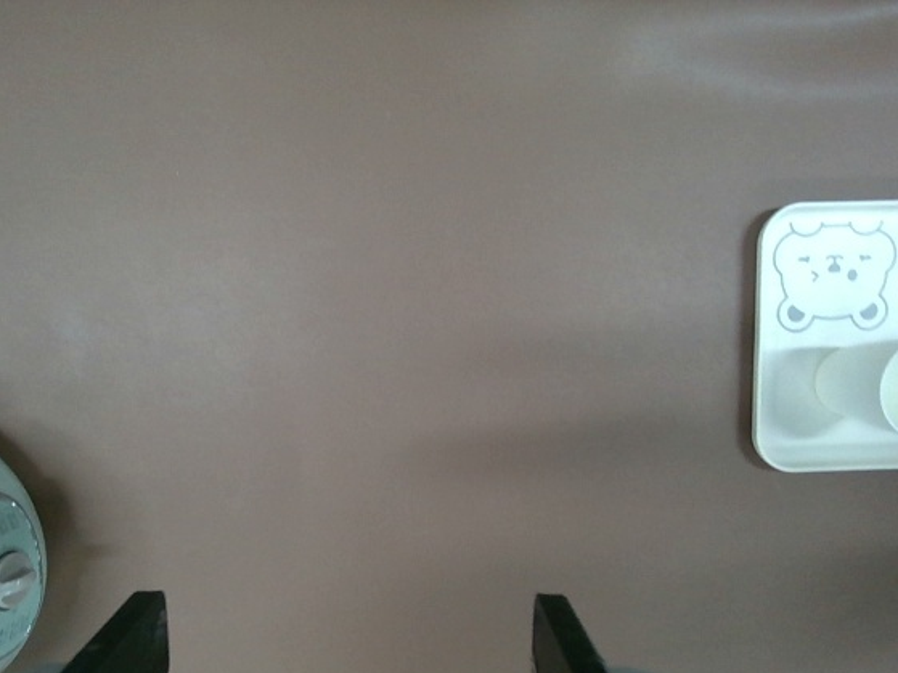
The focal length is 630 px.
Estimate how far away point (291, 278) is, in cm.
51.0
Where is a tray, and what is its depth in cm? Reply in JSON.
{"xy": [802, 442], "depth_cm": 52.5}
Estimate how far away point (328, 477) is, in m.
0.525
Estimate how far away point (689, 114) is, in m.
0.503
